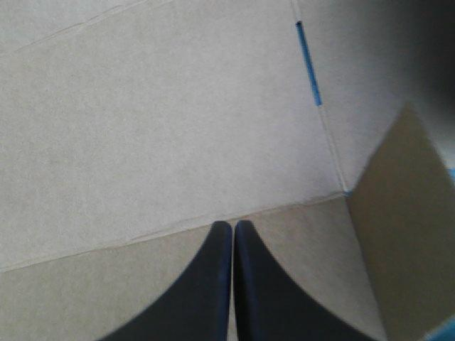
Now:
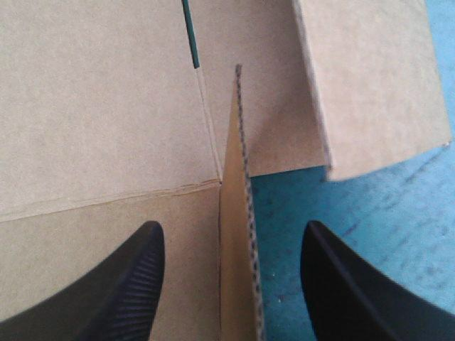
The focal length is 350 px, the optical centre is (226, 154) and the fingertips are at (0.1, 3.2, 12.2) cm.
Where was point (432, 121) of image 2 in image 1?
out of view
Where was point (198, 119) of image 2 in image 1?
[322, 144]
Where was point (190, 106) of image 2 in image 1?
[314, 135]
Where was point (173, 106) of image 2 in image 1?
[299, 136]
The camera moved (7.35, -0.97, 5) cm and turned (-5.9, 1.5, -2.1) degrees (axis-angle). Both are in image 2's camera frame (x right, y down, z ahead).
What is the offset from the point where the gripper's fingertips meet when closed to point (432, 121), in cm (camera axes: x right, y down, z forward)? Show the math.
Same point in image 1: out of view, so can't triangulate
Depth by eye: about 11.6 cm
Right of the camera = (x - centre x) * depth / focal length = (432 - 226) * 11.6 / 350 = 6.8 cm
Down from the camera = (y - centre y) * depth / focal length = (121 - 154) * 11.6 / 350 = -1.1 cm
From the fingertips = (right, down, depth) - fingertips = (6.8, -1.1, 11.6) - (0.1, 3.2, 12.2) = (6.7, -4.3, -0.6) cm
Is that point where the fingertips would close? no
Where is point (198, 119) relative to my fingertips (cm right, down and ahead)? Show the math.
Same point in image 1: (322, 144)
Lens distortion: small
With the camera's turn undone = (322, 144) rotated by (5.9, -1.5, 2.1) degrees = (314, 111)
Parallax in x = 314 - 198 = 116 px
Pixels from centre = 314 - 226 = 88 px
Depth = (focal length * move right - pixels from centre * move ahead) / parallax = (350 * 7.35 - 88 * 5) / 116 = (2572.5 - 440) / 116 = 2132.5 / 116 = 18.4 cm
Right of the camera = (x - centre x) * depth / focal length = (198 - 226) * 18.4 / 350 = -1.5 cm
Down from the camera = (y - centre y) * depth / focal length = (119 - 154) * 18.4 / 350 = -1.8 cm
From the fingertips = (right, down, depth) - fingertips = (-1.5, -1.8, 18.4) - (0.1, 3.2, 12.2) = (-1.6, -5.0, 6.2) cm
Is that point where the fingertips would close? no
